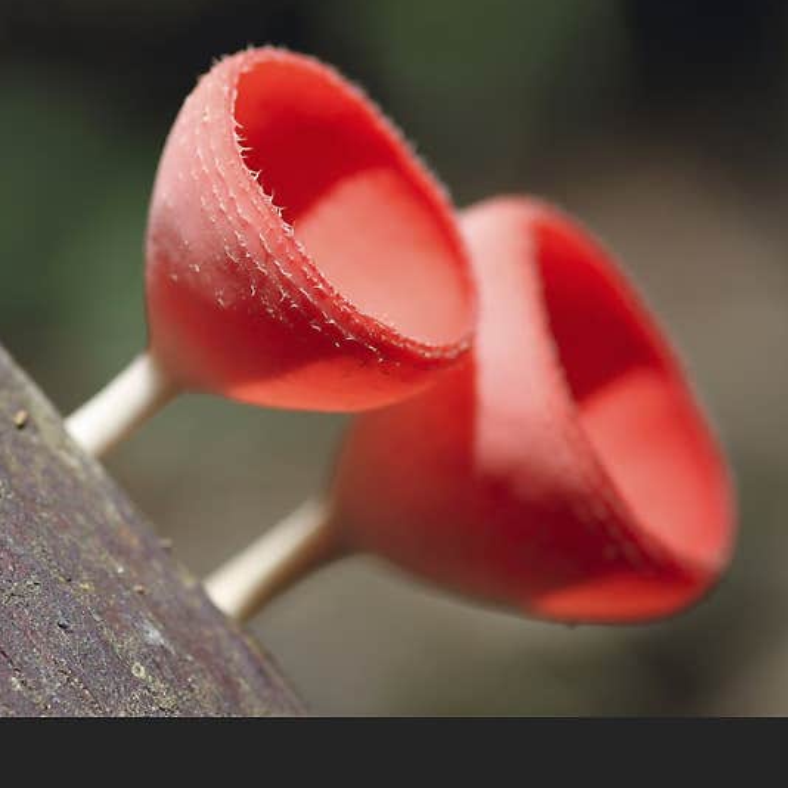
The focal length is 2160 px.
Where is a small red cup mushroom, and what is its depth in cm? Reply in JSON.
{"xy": [530, 450], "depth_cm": 13.0}
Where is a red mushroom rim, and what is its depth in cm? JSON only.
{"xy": [630, 397], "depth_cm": 15.5}
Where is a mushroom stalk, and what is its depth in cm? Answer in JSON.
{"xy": [276, 561], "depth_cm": 14.6}
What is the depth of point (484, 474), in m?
0.132
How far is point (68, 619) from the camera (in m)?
0.119
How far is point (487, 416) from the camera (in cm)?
13.2
